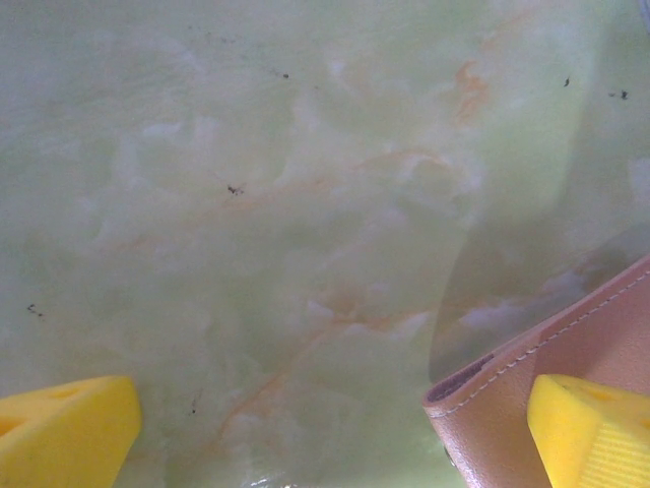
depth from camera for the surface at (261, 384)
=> ~97 millimetres.
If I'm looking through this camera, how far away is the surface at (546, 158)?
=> ~105 millimetres.
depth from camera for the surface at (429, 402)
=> ~96 millimetres.
